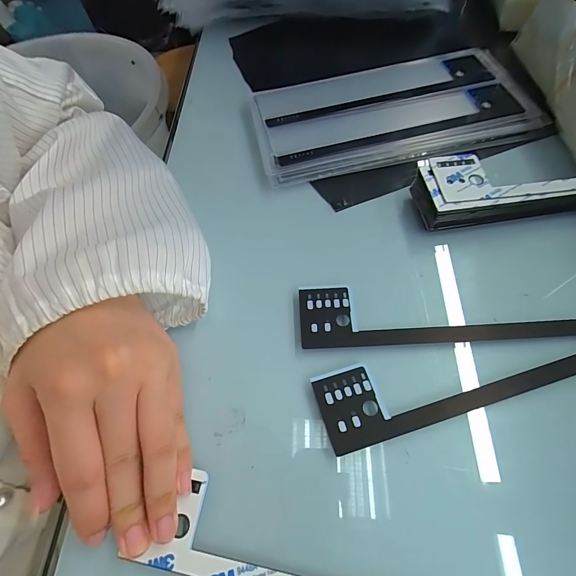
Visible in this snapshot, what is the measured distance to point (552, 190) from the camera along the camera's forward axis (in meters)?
0.239

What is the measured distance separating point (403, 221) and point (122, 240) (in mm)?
203

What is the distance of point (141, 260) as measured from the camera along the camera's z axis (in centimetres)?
19.7

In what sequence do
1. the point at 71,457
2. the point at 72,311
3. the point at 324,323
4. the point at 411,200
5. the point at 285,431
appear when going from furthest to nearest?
the point at 411,200
the point at 324,323
the point at 285,431
the point at 72,311
the point at 71,457

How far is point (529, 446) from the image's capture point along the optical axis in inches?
7.59

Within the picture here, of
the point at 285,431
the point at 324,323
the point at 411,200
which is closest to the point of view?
the point at 285,431

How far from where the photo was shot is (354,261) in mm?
285

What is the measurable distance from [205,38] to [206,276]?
0.344 metres

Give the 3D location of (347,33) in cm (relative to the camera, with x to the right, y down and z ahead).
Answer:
(7.5, -32.3, 43.4)

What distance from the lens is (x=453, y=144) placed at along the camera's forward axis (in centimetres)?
29.2

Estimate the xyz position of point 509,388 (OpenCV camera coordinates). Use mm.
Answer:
(130, 59, 201)

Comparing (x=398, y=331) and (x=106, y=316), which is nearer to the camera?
(x=106, y=316)

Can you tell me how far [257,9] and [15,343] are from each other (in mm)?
422

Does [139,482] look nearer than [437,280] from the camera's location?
Yes

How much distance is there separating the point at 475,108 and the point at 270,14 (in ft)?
0.855

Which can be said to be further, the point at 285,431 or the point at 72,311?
the point at 285,431

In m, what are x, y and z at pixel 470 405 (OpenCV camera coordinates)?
(0.105, 0.068, 0.198)

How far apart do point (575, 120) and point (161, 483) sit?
0.392m

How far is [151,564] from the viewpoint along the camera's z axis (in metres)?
0.171

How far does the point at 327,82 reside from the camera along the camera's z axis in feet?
1.103

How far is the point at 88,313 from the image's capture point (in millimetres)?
182

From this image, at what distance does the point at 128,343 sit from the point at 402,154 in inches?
10.04

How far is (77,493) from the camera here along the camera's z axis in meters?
0.155
